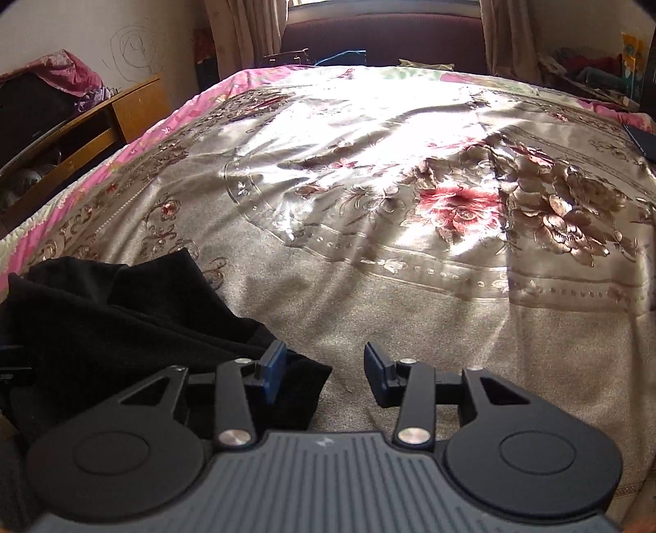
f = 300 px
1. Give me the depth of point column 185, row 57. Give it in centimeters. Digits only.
165.0
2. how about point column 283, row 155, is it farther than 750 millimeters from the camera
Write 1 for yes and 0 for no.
0
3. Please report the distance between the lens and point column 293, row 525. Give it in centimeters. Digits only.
3.4
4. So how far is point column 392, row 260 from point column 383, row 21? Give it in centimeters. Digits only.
194.3
